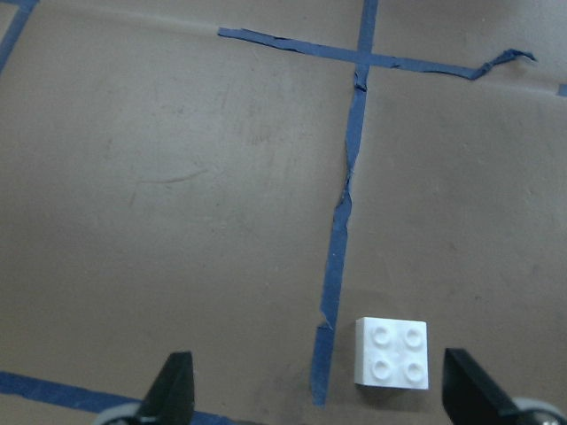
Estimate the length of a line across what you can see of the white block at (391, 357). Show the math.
Physical size ≈ 3.1 cm
Edges: (391, 386), (393, 320)
Size in the image = √((393 − 391)² + (386 − 320)²) = 66 px
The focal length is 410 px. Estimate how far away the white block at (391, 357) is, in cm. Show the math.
Depth = focal length × physical size ÷ size in the image = 410 × 3.1 ÷ 66 = 19.3 cm
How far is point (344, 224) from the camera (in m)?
0.241
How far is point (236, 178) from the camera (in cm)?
25.0
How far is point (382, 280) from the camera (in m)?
0.231
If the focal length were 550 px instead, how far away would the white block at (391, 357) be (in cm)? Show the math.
Depth = focal length × physical size ÷ size in the image = 550 × 3.1 ÷ 66 = 25.8 cm
